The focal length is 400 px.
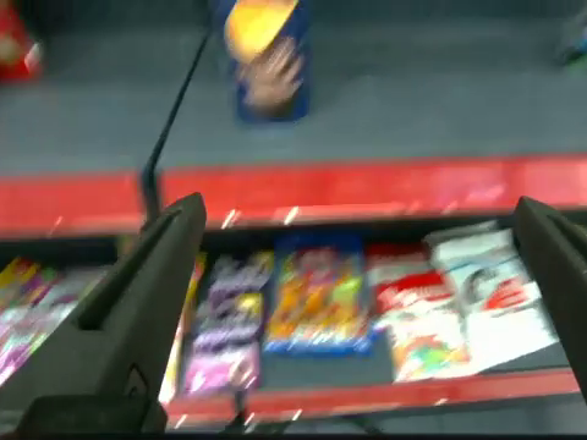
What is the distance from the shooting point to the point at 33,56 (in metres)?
0.450

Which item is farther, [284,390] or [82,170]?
[284,390]

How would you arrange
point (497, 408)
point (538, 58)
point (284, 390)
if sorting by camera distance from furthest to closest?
point (497, 408), point (284, 390), point (538, 58)

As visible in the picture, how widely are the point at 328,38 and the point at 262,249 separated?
16.01 inches

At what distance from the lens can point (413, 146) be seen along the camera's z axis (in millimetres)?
298

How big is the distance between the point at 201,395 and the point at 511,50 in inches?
23.59

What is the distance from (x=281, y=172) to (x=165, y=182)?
3.33 inches

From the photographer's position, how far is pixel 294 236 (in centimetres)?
74.9

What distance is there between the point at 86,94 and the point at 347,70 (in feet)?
0.834

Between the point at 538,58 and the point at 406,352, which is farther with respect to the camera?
the point at 406,352

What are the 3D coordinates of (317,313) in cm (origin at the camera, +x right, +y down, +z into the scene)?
(3.9, 14.9, 63.4)

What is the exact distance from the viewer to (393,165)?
287 millimetres

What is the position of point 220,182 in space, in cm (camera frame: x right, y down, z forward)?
(-5.2, -2.7, 29.7)

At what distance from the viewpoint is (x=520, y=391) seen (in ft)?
1.938

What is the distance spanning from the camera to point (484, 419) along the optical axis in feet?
2.941

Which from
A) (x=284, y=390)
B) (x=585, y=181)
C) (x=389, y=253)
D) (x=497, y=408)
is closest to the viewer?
(x=585, y=181)

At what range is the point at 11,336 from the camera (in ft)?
2.154

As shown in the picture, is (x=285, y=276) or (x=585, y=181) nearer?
(x=585, y=181)

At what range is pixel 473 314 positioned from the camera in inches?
24.16

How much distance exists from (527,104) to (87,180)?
36.6cm

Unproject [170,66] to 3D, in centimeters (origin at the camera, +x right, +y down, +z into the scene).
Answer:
(-12.7, -16.0, 43.4)

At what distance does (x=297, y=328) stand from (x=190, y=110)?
1.250 ft

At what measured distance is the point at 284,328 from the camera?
24.41 inches
